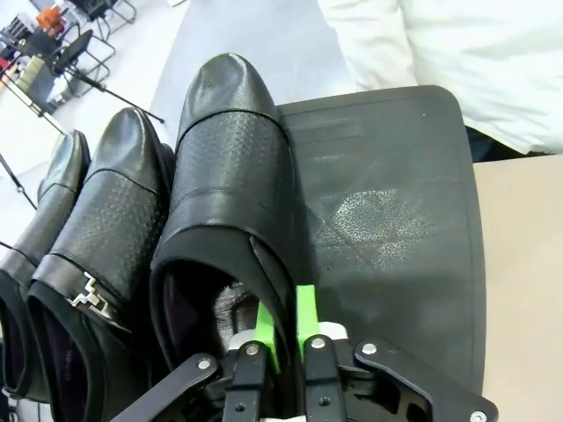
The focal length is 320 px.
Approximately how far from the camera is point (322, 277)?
20.6 cm

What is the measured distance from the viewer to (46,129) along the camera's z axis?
1.989 m

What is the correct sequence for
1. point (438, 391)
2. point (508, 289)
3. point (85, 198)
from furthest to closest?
point (508, 289)
point (85, 198)
point (438, 391)

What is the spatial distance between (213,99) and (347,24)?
7.92 inches

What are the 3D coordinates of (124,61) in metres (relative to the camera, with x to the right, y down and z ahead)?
(-1.377, -1.341, 2.293)

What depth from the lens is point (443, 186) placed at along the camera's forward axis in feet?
0.627

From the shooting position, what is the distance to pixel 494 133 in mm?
324

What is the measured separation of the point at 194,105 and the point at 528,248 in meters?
0.317

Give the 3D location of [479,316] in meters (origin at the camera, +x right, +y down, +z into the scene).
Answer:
(0.127, 0.066, 0.173)

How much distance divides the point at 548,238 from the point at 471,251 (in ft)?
0.502

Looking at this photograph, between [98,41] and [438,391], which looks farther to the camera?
[98,41]

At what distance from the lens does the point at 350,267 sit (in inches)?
7.95

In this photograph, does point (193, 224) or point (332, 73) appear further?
point (332, 73)

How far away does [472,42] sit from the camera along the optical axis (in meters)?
0.252

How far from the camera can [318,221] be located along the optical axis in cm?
21.2

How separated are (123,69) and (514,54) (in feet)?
9.047

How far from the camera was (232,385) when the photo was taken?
3.37 inches

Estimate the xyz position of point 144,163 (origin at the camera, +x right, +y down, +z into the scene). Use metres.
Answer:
(-0.104, -0.040, 0.221)

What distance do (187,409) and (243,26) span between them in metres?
2.262

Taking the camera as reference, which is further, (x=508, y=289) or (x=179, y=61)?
(x=179, y=61)

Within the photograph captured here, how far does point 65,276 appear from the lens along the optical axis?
170 millimetres

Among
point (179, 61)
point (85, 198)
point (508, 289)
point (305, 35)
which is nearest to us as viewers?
point (85, 198)

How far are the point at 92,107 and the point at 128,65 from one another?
460 millimetres
